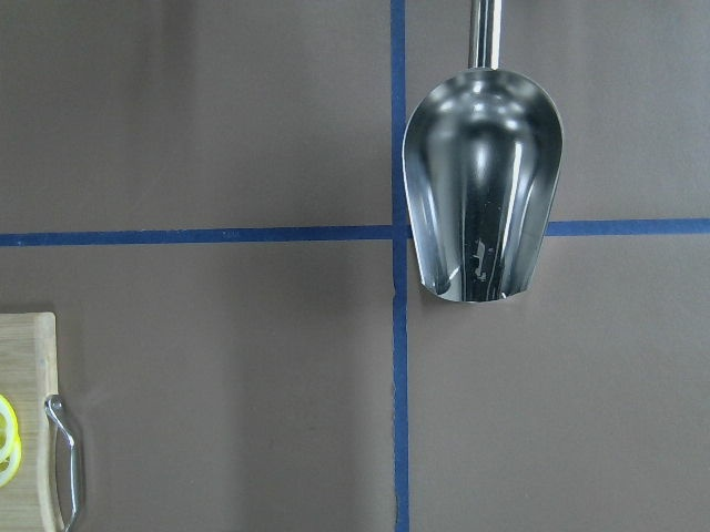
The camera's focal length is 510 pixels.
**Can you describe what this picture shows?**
A shiny metal scoop lies on a grey-brown surface divided by crossing blue lines, with part of a wooden board or tray with a metal handle at the left edge.

**Give the depth of pixel [435, 159] relative to the camera.**
0.324 m

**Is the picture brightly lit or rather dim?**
Rather dim

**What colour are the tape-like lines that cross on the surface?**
Dark blue

**distance camera pixel [453, 213]**
0.329 m

**Compare the depth of pixel [110, 28] and the metal scoop @ [483, 184]. Which is farther?**
pixel [110, 28]

**Kindly provide the distance between the metal scoop @ [483, 184] and pixel [110, 28].**
0.301 m

